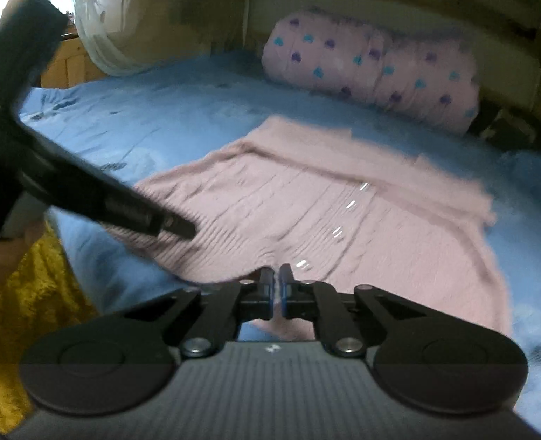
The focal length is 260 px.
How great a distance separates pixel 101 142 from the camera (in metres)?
0.421

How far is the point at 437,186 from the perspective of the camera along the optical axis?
1.141 feet

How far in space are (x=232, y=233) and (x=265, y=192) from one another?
3.37 inches

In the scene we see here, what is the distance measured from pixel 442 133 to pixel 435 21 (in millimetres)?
758

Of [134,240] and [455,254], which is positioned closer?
[134,240]

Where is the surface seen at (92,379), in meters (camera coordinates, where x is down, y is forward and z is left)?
(0.035, 0.038, 0.038)

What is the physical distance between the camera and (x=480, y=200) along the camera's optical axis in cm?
31.7

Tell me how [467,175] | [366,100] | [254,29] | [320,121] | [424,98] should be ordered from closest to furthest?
[467,175] → [320,121] → [424,98] → [366,100] → [254,29]

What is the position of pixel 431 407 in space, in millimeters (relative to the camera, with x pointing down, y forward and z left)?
(36, 33, -30)

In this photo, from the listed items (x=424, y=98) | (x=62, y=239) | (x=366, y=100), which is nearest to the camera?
(x=62, y=239)

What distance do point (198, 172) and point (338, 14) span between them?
40.85 inches

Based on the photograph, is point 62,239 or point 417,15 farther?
point 417,15

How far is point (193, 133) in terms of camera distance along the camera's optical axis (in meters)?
0.467

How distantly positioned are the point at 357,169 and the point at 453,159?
41.8 centimetres

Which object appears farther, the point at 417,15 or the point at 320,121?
the point at 417,15

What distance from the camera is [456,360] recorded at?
0.043 meters

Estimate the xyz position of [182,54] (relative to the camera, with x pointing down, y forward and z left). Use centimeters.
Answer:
(-87.5, 113.3, 47.6)

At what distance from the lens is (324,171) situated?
1.171 feet

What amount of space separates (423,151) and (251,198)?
1.661 feet

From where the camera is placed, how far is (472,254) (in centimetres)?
24.1

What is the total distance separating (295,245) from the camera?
0.236 meters

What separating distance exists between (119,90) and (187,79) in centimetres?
29.6

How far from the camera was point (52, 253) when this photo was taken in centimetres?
19.0
